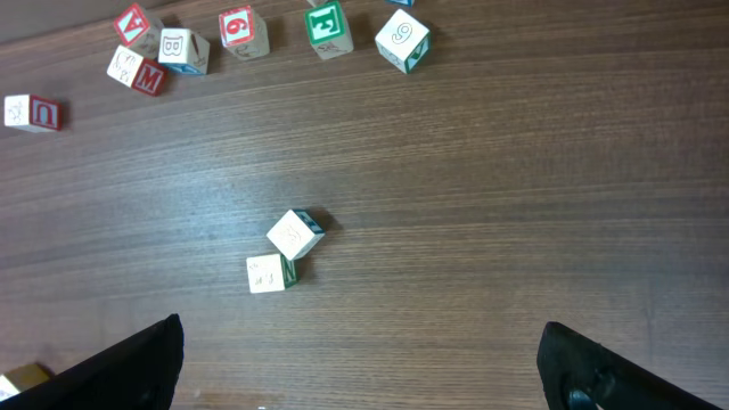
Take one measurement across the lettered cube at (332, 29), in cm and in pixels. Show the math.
Real size: about 3.2 cm
Edge pixels: (309, 36), (348, 25)
Size in the image = sqrt((348 - 309)^2 + (36 - 25)^2) = 41 px
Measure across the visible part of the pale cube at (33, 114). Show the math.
Real size: about 3.5 cm
Edge pixels: (33, 95), (33, 131)
Size in the image = 131 - 95 = 36 px
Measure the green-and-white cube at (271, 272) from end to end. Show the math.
Real size: about 3.6 cm
Edge pixels: (249, 276), (294, 269)
Size in the image = sqrt((294 - 249)^2 + (276 - 269)^2) = 46 px
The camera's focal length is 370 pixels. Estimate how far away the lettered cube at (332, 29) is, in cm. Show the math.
Distance from the camera = focal length * real size / size in the image = 370 * 3.2 / 41 = 28.9 cm
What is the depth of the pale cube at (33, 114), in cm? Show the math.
Distance from the camera = focal length * real size / size in the image = 370 * 3.5 / 36 = 36.0 cm
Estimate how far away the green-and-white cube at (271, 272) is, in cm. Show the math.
Distance from the camera = focal length * real size / size in the image = 370 * 3.6 / 46 = 29.0 cm
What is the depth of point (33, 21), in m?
0.389
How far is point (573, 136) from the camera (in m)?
0.283
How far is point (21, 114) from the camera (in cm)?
35.2
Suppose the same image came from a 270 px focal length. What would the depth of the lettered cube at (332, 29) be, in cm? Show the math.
Distance from the camera = focal length * real size / size in the image = 270 * 3.2 / 41 = 21.1 cm
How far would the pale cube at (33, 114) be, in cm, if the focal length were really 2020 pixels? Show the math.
Distance from the camera = focal length * real size / size in the image = 2020 * 3.5 / 36 = 196.4 cm
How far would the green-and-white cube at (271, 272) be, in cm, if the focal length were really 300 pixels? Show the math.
Distance from the camera = focal length * real size / size in the image = 300 * 3.6 / 46 = 23.5 cm
